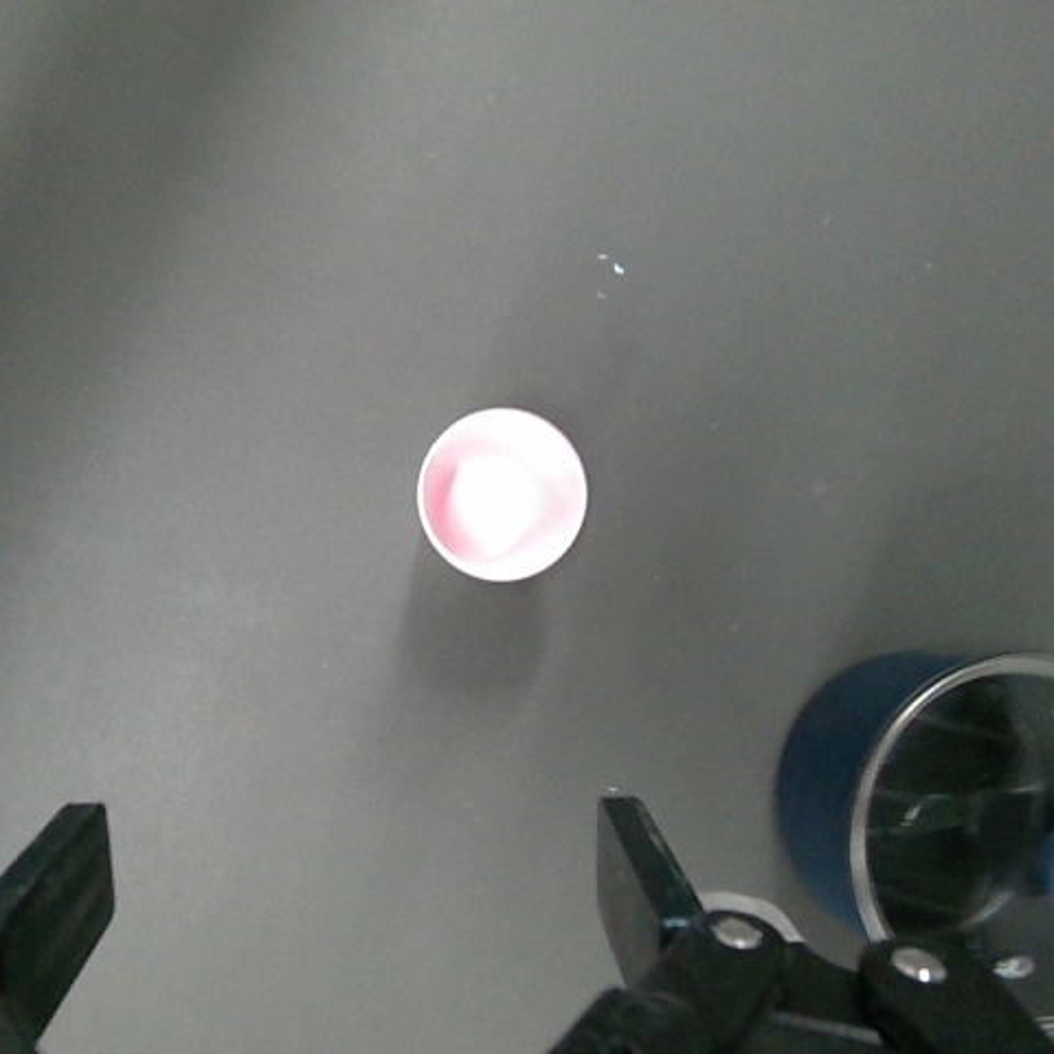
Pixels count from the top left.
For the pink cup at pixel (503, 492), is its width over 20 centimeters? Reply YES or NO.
NO
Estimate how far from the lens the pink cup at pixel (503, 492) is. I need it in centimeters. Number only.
41.1
